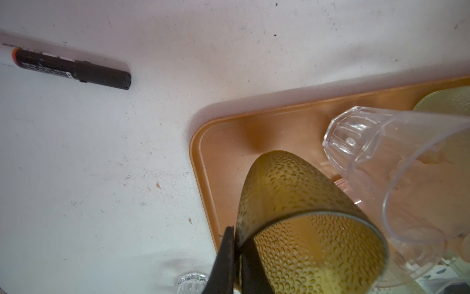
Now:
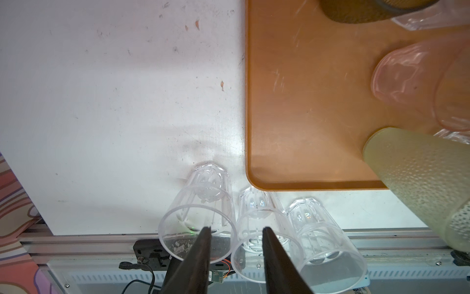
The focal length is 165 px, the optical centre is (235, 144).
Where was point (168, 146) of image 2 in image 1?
[151, 266]
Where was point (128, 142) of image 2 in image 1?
[114, 269]
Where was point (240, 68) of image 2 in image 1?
[203, 207]
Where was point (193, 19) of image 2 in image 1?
[153, 183]
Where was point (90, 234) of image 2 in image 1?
out of view
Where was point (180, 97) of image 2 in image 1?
[155, 233]
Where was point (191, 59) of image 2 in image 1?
[158, 207]
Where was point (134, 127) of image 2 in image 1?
[118, 258]
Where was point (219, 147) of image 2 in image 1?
[198, 261]
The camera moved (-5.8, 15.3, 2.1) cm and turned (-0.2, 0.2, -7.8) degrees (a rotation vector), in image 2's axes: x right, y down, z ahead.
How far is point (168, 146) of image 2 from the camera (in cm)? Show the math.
In image 1: (151, 266)
Lens distortion: small, but non-square pixels can throw off triangulation
Estimated depth ~ 23.3 cm
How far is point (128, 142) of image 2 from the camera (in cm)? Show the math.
In image 1: (114, 269)
Lens distortion: small, but non-square pixels can throw off triangulation
Estimated depth ~ 23.0 cm
